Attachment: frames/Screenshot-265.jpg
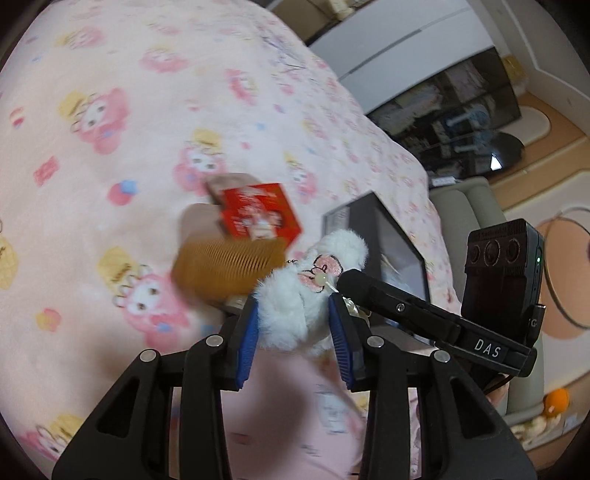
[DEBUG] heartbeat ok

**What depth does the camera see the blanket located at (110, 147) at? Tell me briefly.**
It's about 16.3 centimetres away.

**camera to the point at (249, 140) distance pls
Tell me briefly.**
32.3 centimetres or so.

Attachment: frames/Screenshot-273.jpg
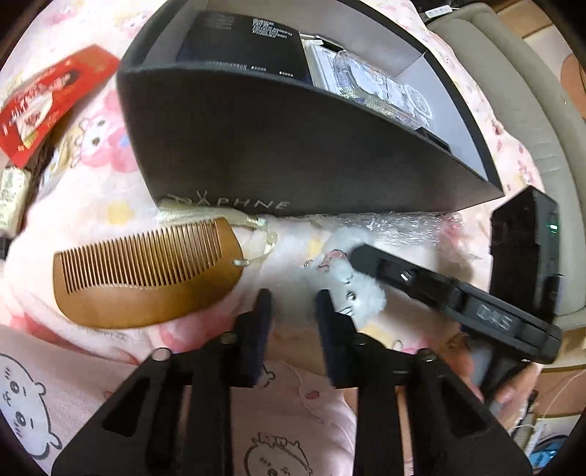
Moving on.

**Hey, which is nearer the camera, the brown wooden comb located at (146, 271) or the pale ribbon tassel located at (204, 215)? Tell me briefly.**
The nearer one is the brown wooden comb.

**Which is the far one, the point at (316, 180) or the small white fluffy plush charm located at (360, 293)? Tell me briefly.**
That's the small white fluffy plush charm located at (360, 293).

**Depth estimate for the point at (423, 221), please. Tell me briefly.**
About 21.5 centimetres.

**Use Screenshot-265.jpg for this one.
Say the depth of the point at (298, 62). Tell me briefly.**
The depth is 67.8 centimetres.

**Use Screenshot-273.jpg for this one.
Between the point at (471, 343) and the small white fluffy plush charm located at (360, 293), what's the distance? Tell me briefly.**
Straight line: 9.7 centimetres.

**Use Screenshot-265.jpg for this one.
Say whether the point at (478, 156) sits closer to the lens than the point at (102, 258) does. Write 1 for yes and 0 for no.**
0

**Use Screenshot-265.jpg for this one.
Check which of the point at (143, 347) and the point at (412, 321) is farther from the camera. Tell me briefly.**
the point at (143, 347)

